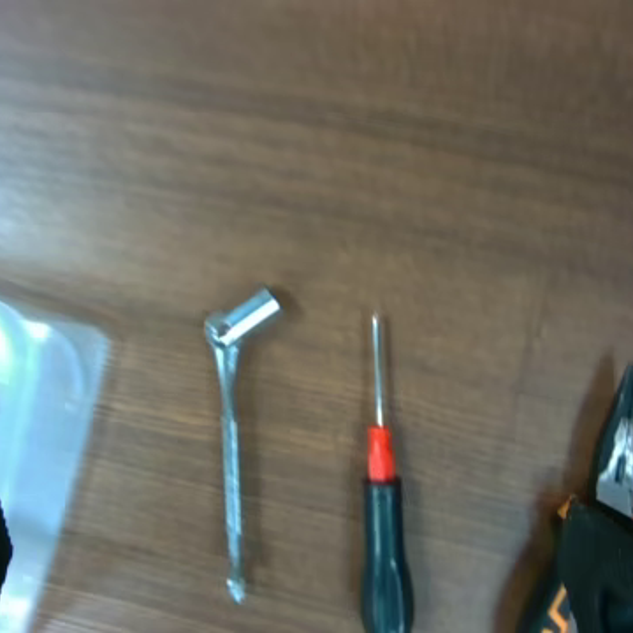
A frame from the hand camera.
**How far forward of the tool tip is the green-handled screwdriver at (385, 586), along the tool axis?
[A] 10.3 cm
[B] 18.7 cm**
A

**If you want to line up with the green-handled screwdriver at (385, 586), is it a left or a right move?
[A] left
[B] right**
B

